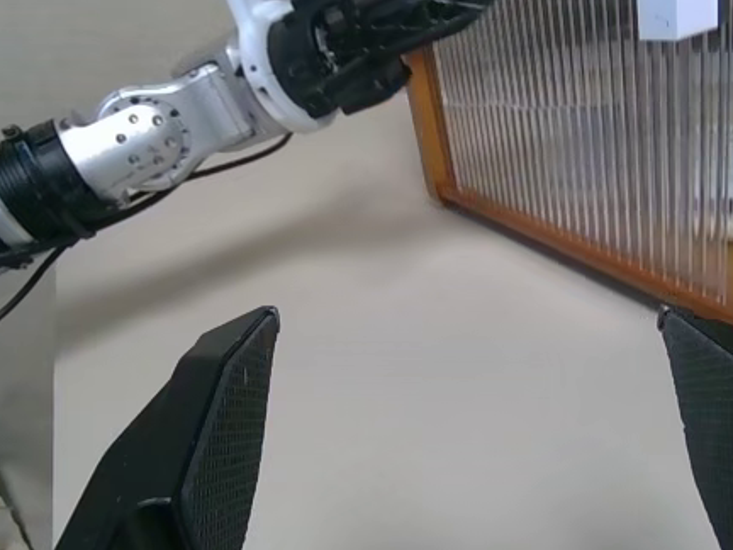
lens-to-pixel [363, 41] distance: 33 centimetres
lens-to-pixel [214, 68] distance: 38 centimetres
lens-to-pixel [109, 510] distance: 7 centimetres
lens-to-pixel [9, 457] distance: 98 centimetres
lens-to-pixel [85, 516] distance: 7 centimetres
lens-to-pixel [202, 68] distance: 38 centimetres
